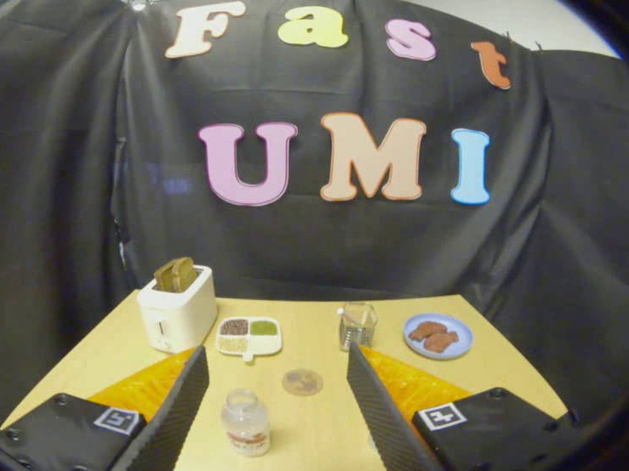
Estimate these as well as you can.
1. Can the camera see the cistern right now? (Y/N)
N
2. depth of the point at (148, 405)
2.8 in
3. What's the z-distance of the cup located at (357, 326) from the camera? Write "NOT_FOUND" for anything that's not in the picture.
23.6 in
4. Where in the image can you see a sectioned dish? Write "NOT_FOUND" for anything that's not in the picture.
(248, 337)
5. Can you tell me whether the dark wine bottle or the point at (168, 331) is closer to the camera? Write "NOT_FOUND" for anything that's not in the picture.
NOT_FOUND
